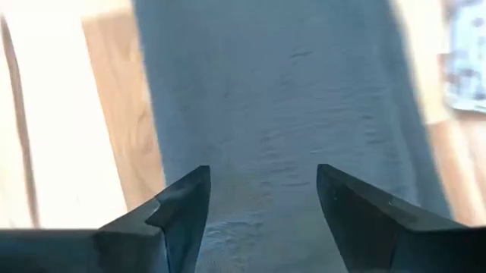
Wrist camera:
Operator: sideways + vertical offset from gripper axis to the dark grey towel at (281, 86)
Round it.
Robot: right: 0.02 m, then up: 0.03 m
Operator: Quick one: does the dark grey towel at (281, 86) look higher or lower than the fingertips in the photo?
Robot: higher
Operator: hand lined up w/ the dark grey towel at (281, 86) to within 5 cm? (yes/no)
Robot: yes
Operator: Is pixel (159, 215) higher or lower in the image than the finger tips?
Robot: lower
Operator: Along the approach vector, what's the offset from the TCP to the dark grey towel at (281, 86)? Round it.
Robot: around 0.08 m
